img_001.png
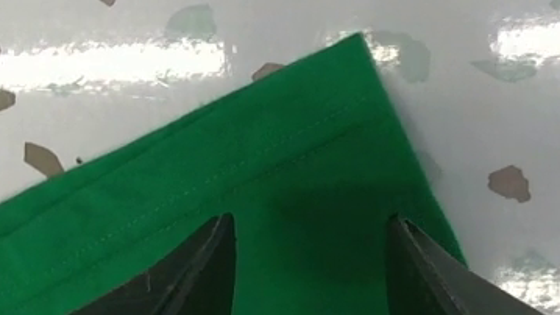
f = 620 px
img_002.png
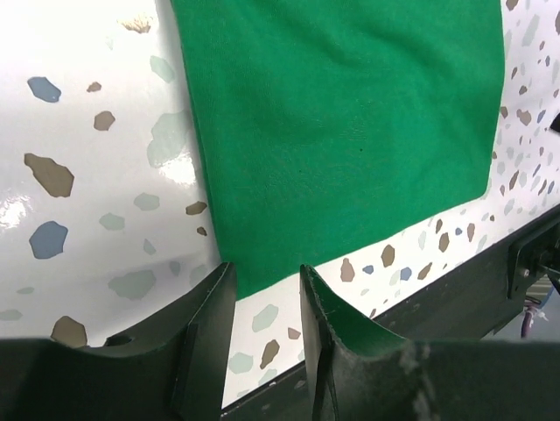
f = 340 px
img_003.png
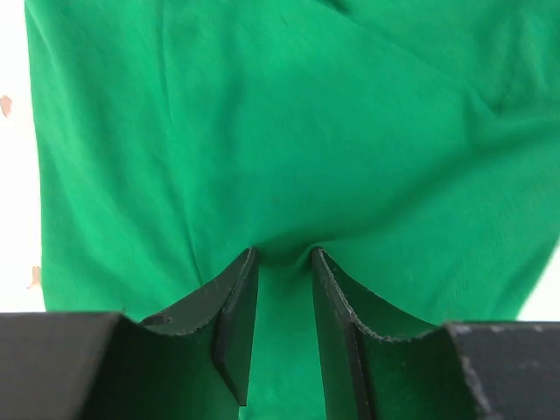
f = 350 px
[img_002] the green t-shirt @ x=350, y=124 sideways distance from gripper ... 2 inches to the right.
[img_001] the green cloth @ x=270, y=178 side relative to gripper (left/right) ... Left.
